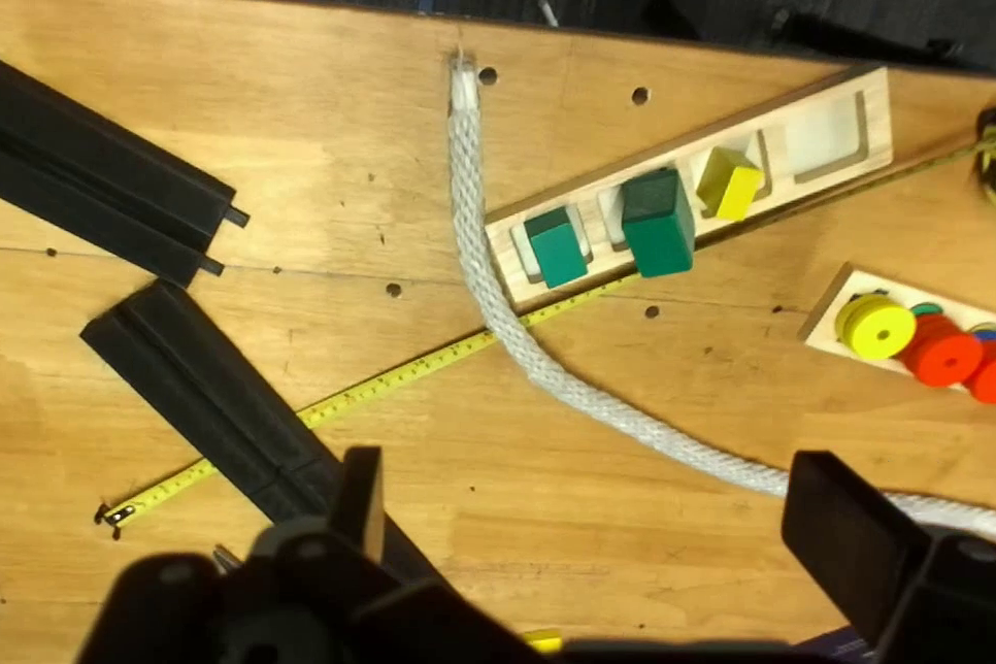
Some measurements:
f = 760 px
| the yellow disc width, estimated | 0.045 m |
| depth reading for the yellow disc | 0.449 m |
